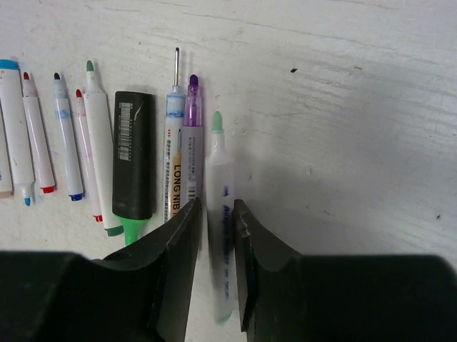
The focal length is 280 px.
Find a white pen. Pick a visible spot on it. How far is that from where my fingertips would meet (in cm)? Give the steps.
Where the fingertips would meet: pixel (216, 206), depth: about 14.9 cm
White pen: pixel (75, 190), depth: about 19.6 cm
Forward = object depth - fingertip depth = 19.6 - 14.9 = 4.7 cm
Right of the fingertips: about -10.2 cm
Down from the fingertips: about -0.6 cm
Total distance = sqrt(forward^2 + right^2 + down^2) = sqrt(4.7^2 + (-10.2)^2 + (-0.6)^2) = 11.2 cm
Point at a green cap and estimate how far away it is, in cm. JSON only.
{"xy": [216, 124], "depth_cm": 14.2}
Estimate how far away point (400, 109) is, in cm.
11.1
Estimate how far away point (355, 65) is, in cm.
11.5
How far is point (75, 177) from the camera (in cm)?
19.6
